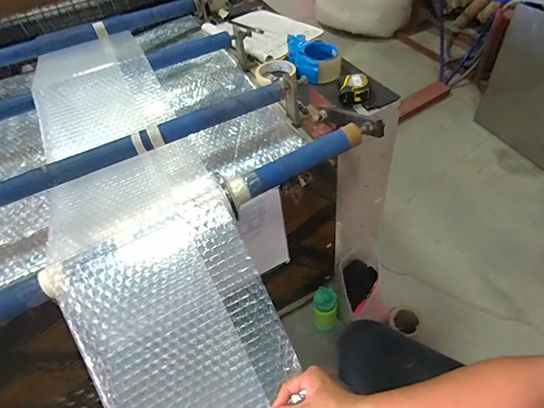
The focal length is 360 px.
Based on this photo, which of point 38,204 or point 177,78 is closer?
point 38,204

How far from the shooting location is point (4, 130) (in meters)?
0.849

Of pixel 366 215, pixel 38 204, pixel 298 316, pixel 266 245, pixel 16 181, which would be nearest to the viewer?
pixel 16 181

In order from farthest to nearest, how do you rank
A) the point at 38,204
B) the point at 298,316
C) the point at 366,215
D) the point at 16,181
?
the point at 298,316, the point at 366,215, the point at 38,204, the point at 16,181

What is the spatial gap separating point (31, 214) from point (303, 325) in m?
0.790

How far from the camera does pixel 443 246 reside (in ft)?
4.290

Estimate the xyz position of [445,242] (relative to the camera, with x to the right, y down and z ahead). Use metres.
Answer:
(0.644, 0.141, 1.312)

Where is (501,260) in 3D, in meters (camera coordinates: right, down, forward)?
(0.810, 0.197, 1.239)

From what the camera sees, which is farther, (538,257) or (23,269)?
(538,257)

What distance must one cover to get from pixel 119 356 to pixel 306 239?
533 mm

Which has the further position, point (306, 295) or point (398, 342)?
point (306, 295)

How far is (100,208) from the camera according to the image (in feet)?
1.755

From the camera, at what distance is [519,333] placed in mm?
1119

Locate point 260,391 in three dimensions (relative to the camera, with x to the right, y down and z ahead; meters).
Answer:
(-0.013, 0.237, 0.474)

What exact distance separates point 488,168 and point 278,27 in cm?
107.6

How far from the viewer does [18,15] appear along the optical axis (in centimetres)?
96.7

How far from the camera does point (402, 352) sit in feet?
1.949

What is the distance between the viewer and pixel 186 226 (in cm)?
48.8

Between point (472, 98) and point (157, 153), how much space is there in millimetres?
1840

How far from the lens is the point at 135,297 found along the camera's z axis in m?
0.462

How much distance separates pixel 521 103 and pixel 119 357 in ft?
5.564

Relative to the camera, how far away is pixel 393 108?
2.402 feet

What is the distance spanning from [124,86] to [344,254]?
29.30 inches
